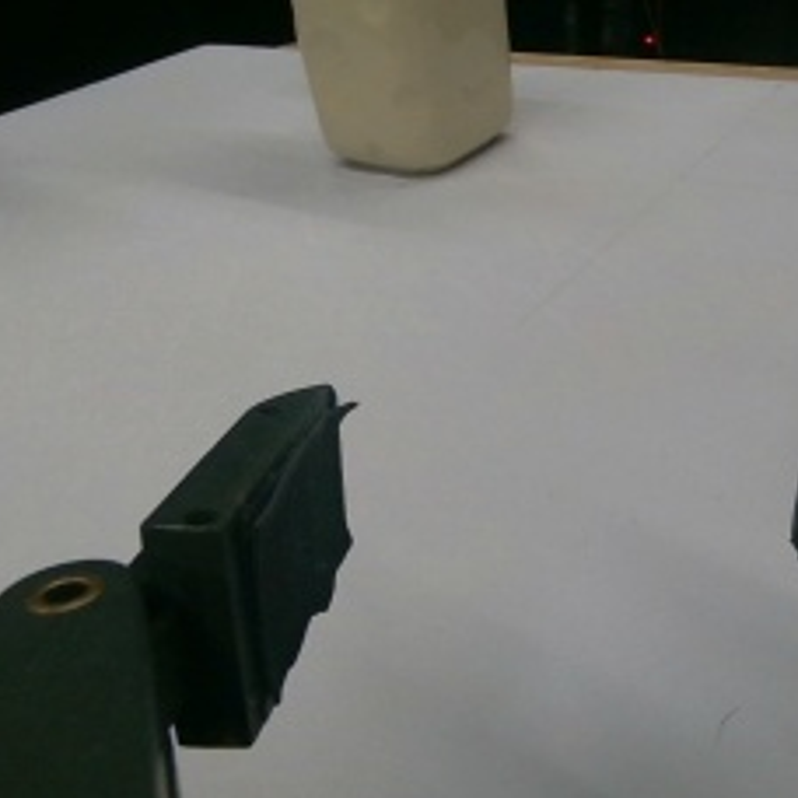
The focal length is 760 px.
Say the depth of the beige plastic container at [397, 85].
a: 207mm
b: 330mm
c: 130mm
b: 330mm
